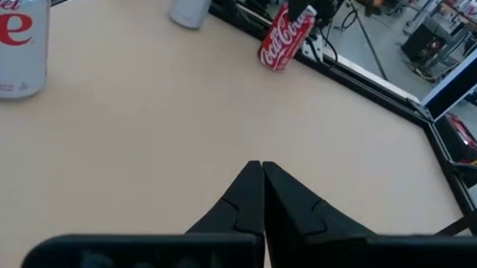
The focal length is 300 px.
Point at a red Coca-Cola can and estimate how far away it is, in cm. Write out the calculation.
Location: (288, 33)
Endpoints: (271, 26), (302, 44)
Span in pixels = √((302 − 271)² + (44 − 26)²) = 36 px
Actual span ≈ 6.5 cm
Depth = focal length × actual span / span in pixels = 300 × 6.5 / 36 = 54.2 cm
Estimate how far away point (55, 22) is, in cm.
41.4
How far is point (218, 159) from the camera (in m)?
0.36
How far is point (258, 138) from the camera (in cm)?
42.4
